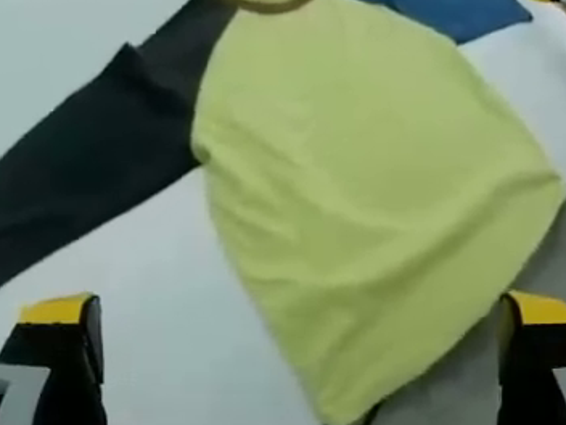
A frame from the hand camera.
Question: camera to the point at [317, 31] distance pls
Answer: 0.324m or so.

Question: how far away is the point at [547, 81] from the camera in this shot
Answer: Roughly 0.376m.

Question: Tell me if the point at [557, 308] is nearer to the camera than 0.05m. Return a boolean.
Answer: False

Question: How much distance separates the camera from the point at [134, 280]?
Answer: Looks like 0.234m.

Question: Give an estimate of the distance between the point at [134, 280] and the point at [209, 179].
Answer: I'd say 0.099m.

